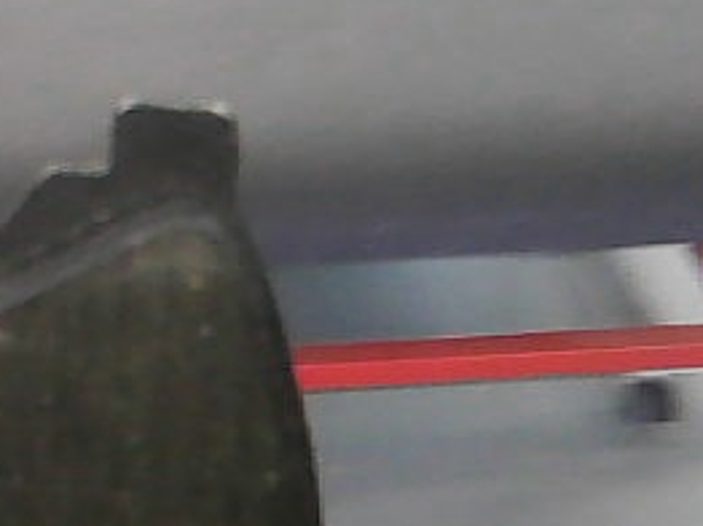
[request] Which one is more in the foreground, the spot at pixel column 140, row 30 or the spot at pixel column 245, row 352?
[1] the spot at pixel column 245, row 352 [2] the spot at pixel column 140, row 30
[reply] 1
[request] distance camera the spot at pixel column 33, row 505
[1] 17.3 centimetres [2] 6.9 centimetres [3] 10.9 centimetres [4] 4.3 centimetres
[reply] 3
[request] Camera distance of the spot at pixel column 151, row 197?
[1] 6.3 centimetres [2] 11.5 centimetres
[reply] 2
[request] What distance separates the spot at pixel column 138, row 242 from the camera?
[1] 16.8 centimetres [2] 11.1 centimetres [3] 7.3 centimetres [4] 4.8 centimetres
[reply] 2
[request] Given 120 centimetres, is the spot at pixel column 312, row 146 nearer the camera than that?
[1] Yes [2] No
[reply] 1
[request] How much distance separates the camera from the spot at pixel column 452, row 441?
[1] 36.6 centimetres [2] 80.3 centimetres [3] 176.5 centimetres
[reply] 3
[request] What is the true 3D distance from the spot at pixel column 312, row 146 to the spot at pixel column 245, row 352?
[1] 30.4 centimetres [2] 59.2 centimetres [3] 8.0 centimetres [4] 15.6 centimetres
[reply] 2
